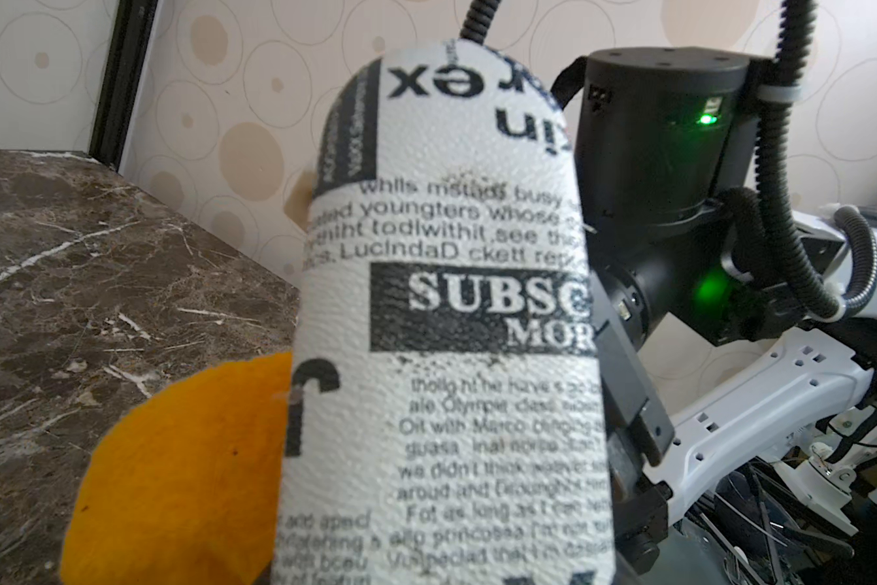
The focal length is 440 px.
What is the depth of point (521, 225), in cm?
8.1
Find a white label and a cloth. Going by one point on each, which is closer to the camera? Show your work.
White label: at (445, 550), depth: about 6.6 cm
Cloth: at (175, 512), depth: about 10.0 cm
Compare the depths: 6.6 < 10.0
Closer to the camera: white label
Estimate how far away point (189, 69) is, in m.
0.638
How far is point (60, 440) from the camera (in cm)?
29.8
